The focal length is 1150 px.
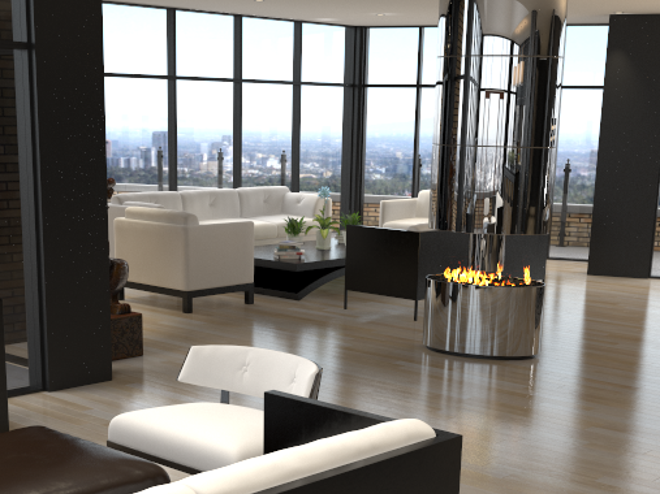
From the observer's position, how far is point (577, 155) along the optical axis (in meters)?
14.2

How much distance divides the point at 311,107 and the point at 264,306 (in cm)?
467

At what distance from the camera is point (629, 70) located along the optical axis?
12.7 metres

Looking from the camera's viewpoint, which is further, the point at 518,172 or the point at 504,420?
the point at 518,172

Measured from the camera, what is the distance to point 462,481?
213 inches

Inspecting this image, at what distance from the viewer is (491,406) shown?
691 cm

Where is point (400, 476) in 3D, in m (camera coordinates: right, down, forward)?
(0.20, 0.66, 3.25)

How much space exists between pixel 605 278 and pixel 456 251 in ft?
10.6

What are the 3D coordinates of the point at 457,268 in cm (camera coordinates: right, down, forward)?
(93, 16, 850)

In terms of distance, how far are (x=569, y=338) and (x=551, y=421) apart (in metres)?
2.69

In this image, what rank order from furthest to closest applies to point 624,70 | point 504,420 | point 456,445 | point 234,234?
1. point 624,70
2. point 234,234
3. point 504,420
4. point 456,445

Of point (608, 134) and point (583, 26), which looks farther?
point (583, 26)

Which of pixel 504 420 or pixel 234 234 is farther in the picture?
pixel 234 234

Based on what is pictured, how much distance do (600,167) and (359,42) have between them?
12.0 feet

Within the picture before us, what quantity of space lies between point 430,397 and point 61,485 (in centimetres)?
365

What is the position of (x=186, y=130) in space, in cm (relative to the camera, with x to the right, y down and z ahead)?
(-159, -126, 1304)

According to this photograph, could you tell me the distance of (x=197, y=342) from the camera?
8.66 m

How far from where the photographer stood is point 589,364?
323 inches

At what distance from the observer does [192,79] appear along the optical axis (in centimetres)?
1297

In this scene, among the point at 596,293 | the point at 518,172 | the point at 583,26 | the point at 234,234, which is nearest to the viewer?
the point at 518,172

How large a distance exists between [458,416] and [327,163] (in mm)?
8463

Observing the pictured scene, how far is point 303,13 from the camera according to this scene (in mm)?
13219

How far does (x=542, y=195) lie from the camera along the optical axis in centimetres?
817
